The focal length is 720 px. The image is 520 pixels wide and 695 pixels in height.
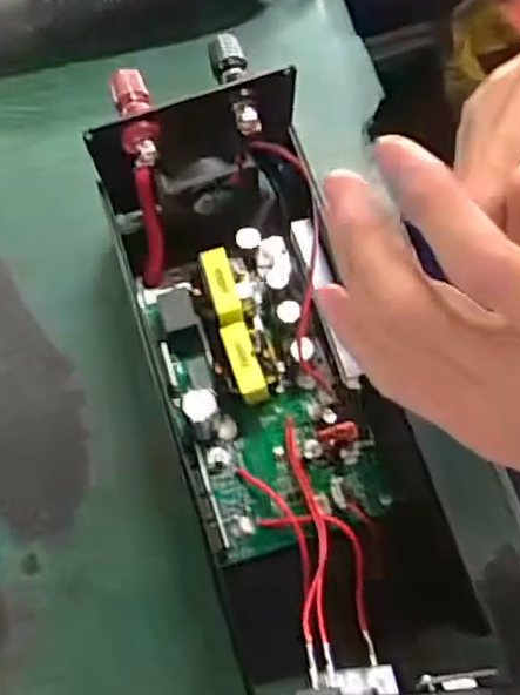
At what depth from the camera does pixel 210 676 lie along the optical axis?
34.3 centimetres

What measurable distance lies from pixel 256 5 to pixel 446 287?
29.4 cm

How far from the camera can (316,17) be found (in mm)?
443

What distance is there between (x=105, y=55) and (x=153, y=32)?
0.032 meters

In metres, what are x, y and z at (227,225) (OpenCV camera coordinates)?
(-0.018, -0.065, 0.390)

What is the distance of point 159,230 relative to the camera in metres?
0.379

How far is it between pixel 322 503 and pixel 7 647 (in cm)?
16.4

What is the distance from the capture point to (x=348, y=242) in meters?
0.224

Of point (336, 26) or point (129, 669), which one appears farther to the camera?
point (336, 26)

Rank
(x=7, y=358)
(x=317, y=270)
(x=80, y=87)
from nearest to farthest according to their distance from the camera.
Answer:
(x=317, y=270)
(x=7, y=358)
(x=80, y=87)

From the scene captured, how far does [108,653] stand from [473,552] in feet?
0.593

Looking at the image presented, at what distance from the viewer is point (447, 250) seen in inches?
8.22

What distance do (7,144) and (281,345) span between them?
19.8 centimetres

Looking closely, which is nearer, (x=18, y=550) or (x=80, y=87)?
(x=18, y=550)

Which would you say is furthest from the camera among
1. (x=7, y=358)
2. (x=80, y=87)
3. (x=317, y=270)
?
(x=80, y=87)

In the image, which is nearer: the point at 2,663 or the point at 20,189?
the point at 2,663

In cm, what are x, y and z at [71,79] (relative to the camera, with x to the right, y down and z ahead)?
(-11.1, -15.7, 42.2)

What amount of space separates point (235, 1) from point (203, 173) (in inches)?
5.92

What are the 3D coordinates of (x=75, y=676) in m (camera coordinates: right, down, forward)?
(-0.087, 0.155, 0.335)

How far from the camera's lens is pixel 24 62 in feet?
1.381

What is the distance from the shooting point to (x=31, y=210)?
0.400 m

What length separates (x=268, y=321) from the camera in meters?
0.372

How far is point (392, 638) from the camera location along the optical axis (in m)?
0.329
